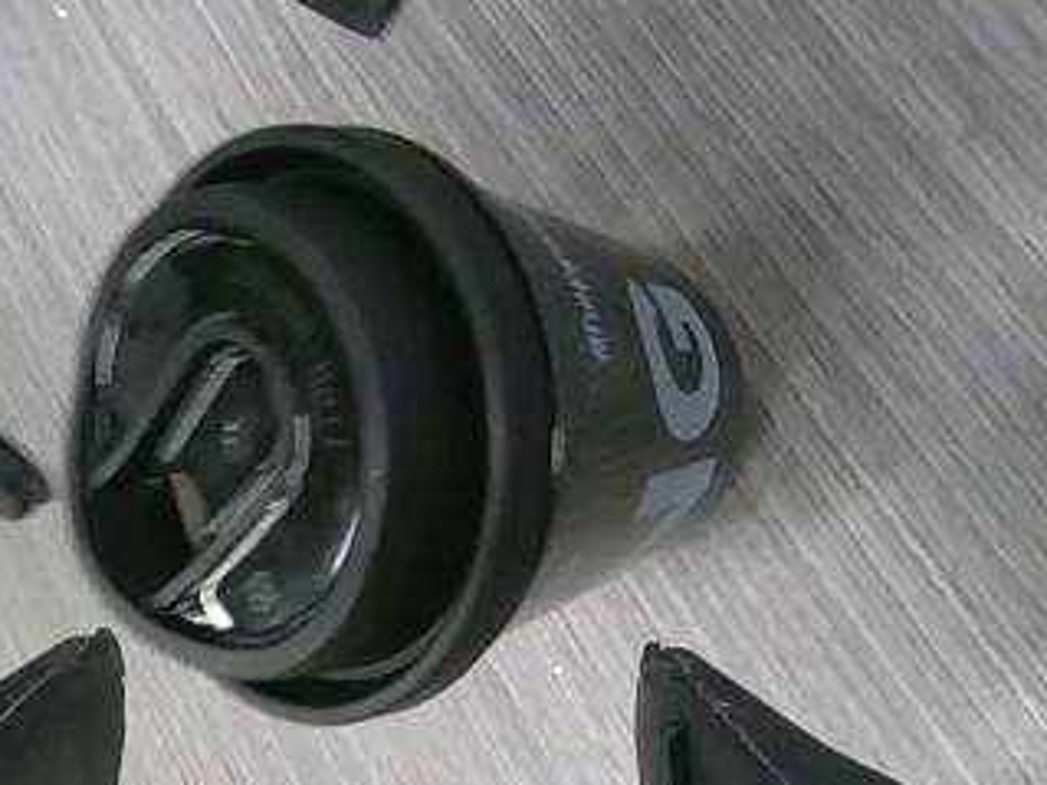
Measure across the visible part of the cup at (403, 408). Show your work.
Real size: about 8.2 cm
Edge pixels: (263, 704), (503, 199)
Size in the image = sqrt((503 - 263)^2 + (704 - 199)^2) = 559 px
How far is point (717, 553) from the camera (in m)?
0.258
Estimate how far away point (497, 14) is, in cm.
27.9
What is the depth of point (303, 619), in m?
0.175
